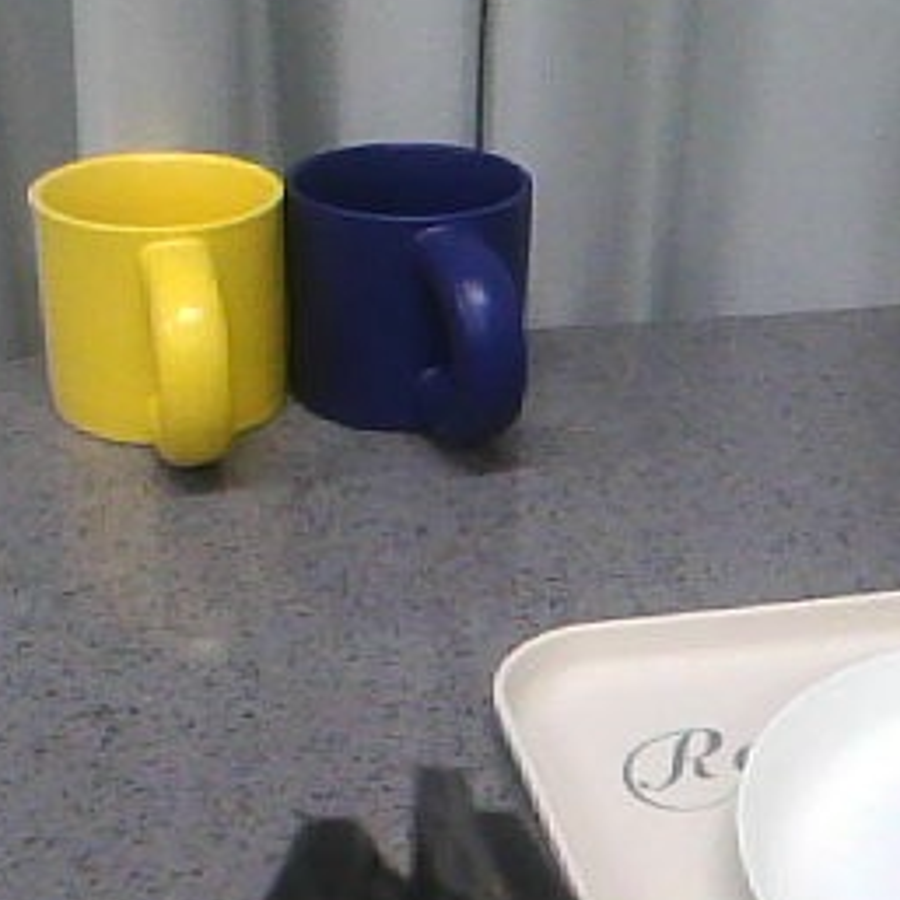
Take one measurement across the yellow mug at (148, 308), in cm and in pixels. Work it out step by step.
True size ≈ 8.3 cm
Endpoints: (42, 311), (280, 305)
Apparent size = √((280 - 42)² + (311 - 305)²) = 238 px
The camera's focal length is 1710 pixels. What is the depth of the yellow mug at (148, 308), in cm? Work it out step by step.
Depth = focal length · true size / apparent size = 1710 · 8.3 / 238 = 59.6 cm
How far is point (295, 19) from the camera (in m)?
0.648
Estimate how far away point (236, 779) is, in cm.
43.5
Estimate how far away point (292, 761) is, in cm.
44.2
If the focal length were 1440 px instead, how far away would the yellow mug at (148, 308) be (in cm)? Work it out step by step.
Depth = focal length · true size / apparent size = 1440 · 8.3 / 238 = 50.2 cm
